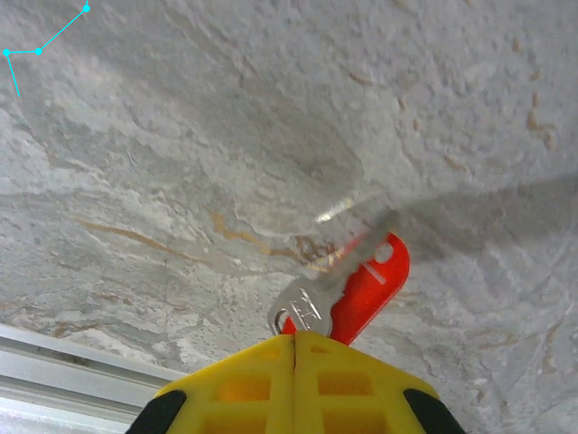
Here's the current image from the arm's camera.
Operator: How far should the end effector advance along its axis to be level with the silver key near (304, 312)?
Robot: 16 millimeters
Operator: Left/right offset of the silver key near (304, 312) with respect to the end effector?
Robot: right 3 millimeters
